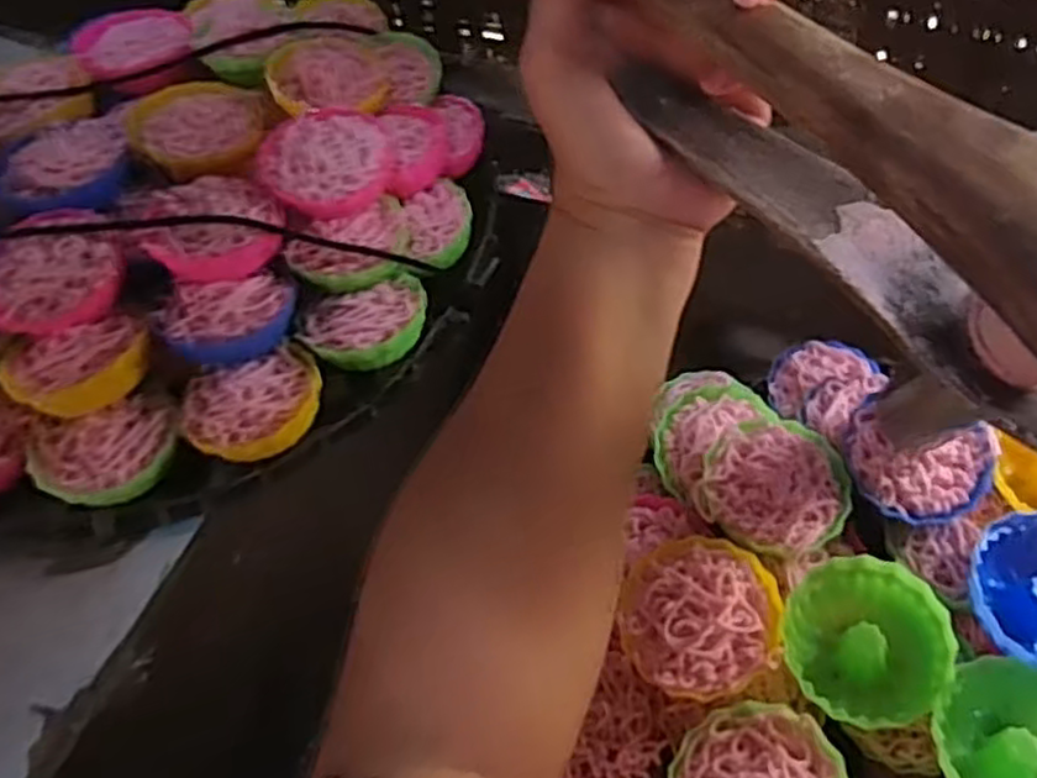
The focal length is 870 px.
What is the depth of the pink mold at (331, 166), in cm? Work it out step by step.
Endpoints: (254, 163), (392, 163)
Physical size ~ 6.8 cm
Size in pixels = 392 - 254 = 138 px
Distance from the camera = focal length * physical size / size in pixels = 870 * 6.8 / 138 = 42.9 cm
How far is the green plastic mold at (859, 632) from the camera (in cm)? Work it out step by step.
Endpoints: (782, 642), (957, 642)
Physical size ~ 6.7 cm
Size in pixels = 957 - 782 = 175 px
Distance from the camera = focal length * physical size / size in pixels = 870 * 6.7 / 175 = 33.3 cm
